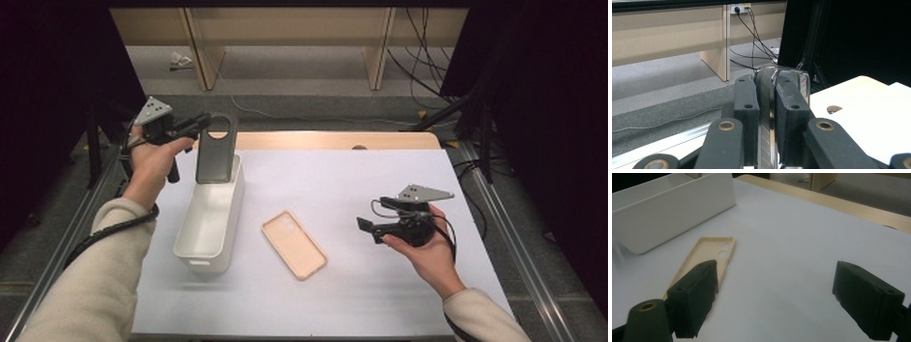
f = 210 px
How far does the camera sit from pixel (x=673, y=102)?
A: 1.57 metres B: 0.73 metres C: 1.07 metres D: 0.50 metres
A: 1.57 metres
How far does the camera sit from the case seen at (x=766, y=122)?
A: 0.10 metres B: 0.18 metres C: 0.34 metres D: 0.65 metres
A: 0.10 metres
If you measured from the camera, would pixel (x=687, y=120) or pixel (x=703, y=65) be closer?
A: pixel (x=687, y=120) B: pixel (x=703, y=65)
A: pixel (x=687, y=120)
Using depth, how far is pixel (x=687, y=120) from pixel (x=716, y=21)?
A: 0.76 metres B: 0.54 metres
A: 0.76 metres
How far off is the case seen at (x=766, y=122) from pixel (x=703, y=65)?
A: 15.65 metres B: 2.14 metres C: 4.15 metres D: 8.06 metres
B: 2.14 metres
